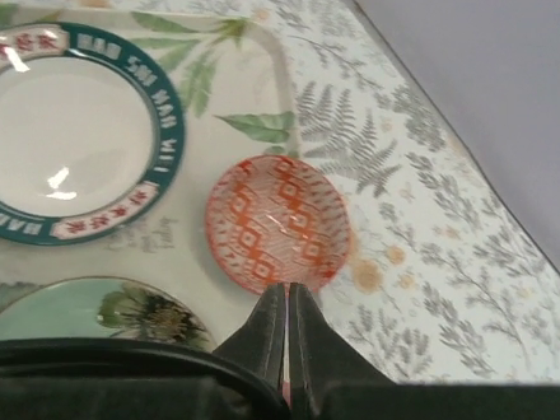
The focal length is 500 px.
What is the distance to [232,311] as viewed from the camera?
1.376 ft

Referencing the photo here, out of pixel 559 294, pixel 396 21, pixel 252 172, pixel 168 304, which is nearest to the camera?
pixel 168 304

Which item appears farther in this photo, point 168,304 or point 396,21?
point 396,21

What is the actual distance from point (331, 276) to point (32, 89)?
11.68 inches

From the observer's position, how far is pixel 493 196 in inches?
20.85

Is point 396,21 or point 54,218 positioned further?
point 396,21

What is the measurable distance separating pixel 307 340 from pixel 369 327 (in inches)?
14.68

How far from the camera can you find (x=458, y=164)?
529 mm

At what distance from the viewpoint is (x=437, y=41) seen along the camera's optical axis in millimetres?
524

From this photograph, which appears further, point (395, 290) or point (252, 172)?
point (395, 290)

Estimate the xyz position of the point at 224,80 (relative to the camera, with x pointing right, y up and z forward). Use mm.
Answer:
(-53, 124, 488)

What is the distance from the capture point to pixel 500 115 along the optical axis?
50.6 cm

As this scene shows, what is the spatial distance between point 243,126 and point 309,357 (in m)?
0.40

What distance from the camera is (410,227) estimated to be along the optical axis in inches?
19.42

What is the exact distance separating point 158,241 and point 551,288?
401mm

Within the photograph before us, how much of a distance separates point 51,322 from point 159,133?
0.18 meters

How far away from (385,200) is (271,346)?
1.370ft

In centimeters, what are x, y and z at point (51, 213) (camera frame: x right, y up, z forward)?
(-18.1, -0.3, 40.1)

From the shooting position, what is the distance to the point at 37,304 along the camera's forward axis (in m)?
0.37

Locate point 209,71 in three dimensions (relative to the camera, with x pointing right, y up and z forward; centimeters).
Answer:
(-6.7, 13.2, 48.7)

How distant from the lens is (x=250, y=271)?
0.42 metres

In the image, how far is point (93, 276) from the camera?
0.38 m

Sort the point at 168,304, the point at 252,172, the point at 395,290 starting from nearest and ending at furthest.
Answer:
the point at 168,304 < the point at 252,172 < the point at 395,290
